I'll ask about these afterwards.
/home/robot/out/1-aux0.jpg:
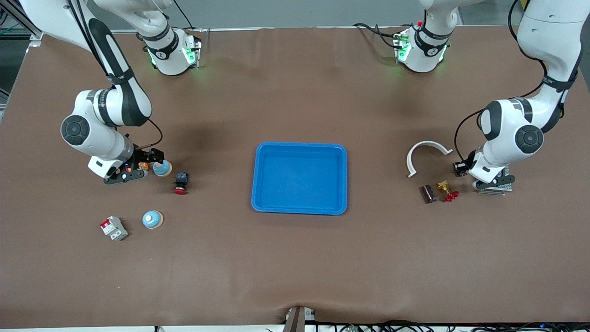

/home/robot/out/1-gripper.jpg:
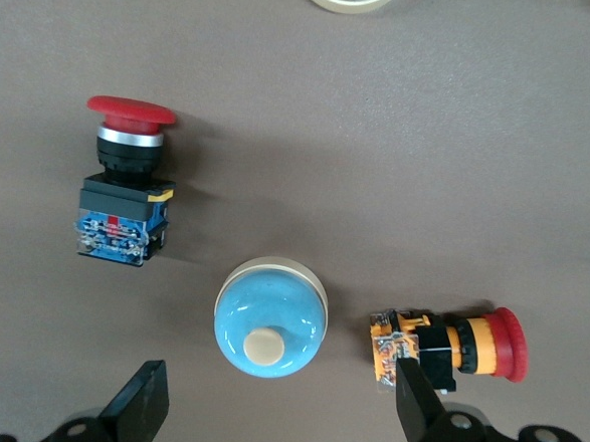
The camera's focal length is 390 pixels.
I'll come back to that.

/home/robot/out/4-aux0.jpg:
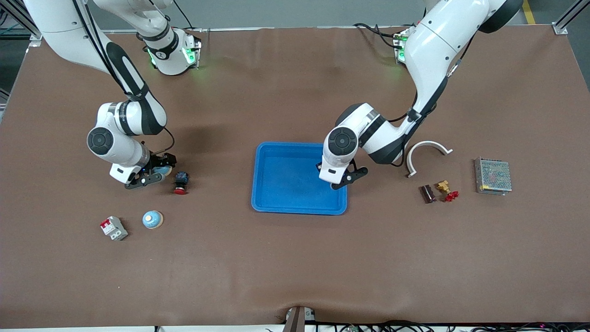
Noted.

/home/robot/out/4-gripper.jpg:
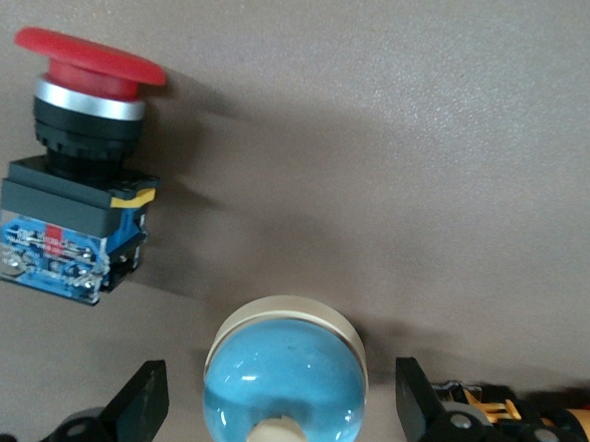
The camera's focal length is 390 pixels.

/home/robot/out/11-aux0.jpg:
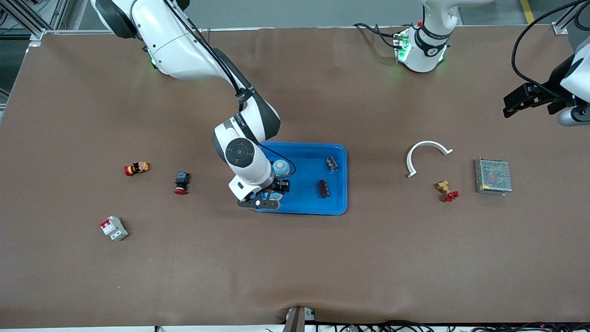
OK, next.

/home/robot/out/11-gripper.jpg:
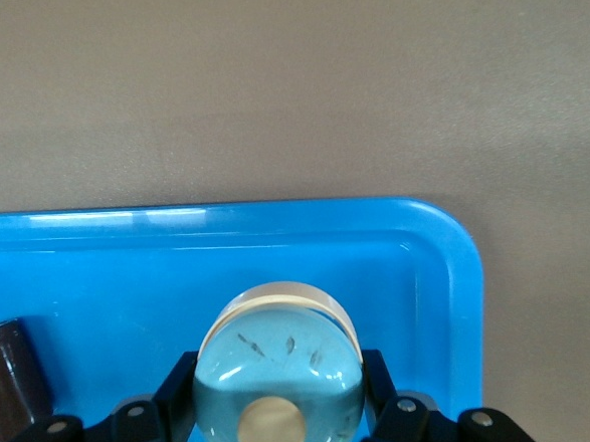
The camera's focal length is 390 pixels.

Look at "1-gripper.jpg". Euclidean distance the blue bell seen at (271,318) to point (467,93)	0.150 m
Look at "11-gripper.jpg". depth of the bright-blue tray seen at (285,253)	0.203 m
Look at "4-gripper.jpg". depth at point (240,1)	0.127 m
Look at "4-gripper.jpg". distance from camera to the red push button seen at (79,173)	0.118 m
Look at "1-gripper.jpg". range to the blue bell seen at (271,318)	0.191 m
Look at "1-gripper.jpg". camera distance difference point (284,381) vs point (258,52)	0.043 m
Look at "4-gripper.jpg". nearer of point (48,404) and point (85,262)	point (85,262)
